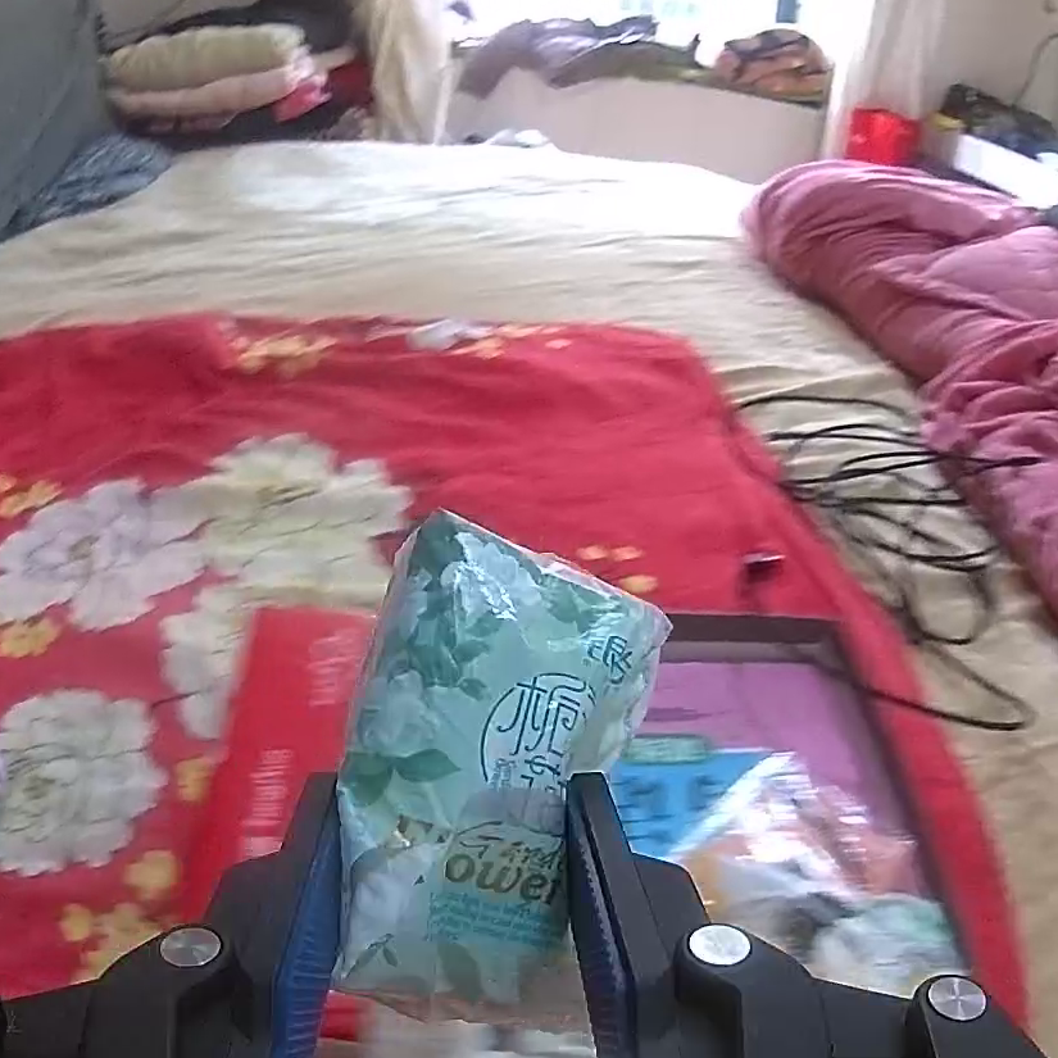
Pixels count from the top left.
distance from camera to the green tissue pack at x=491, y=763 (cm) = 10.8
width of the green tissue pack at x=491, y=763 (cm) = 3.2
